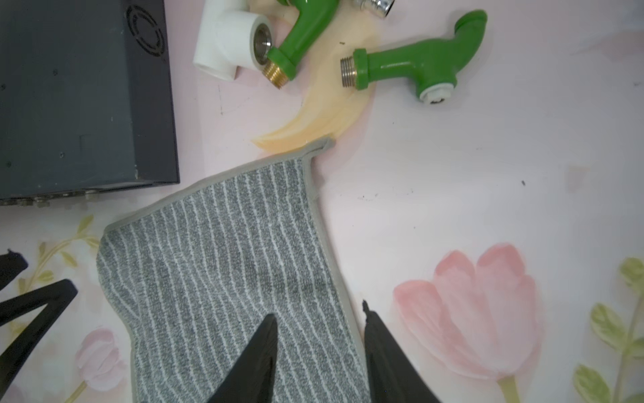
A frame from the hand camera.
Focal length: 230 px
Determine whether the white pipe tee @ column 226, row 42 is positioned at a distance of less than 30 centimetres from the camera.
yes
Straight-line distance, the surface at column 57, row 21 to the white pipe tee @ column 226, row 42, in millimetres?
166 millimetres
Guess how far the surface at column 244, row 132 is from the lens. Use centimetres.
21.6 centimetres
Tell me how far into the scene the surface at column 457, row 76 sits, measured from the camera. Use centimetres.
17.9 centimetres
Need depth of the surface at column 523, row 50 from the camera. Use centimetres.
17.0 centimetres
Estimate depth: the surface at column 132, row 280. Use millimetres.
246 millimetres
